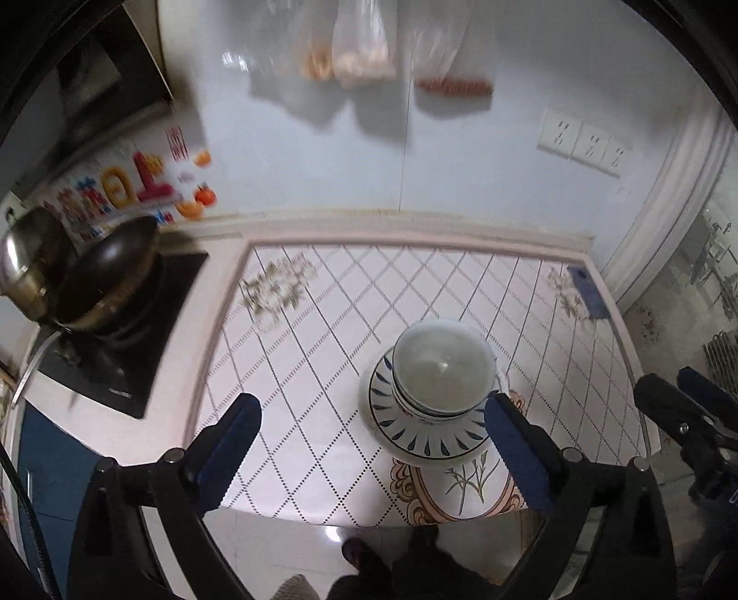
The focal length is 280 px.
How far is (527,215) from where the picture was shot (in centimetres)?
58.3

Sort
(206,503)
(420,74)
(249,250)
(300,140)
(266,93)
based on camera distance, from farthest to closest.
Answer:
(249,250), (300,140), (266,93), (420,74), (206,503)

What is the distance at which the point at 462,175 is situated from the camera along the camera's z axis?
518 millimetres

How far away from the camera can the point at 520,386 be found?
0.412m

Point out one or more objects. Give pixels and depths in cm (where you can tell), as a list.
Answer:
- counter [323, 333]: 46.8 cm
- blue phone-like slab [587, 292]: 53.5 cm
- ornate oval medallion [465, 489]: 32.1 cm
- shiny steel pot [32, 258]
- black stove [138, 350]: 42.1 cm
- dark rounded wok [111, 272]

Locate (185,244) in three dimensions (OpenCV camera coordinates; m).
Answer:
(-0.484, -0.179, 0.606)

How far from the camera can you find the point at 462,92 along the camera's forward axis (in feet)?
1.130

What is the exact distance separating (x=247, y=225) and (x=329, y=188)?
0.731 ft

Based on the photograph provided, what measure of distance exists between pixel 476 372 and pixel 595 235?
65.1 centimetres

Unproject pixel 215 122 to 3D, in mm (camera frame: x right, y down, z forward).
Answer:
(-311, -381, 406)

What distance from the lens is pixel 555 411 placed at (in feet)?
1.259

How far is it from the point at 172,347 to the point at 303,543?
36.56 inches

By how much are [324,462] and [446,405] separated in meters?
0.184

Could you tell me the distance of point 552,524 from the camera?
4.5 cm

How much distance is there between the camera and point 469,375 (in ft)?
1.048

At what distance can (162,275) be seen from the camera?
17.87 inches

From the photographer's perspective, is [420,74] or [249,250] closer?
[420,74]

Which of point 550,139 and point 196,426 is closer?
point 196,426
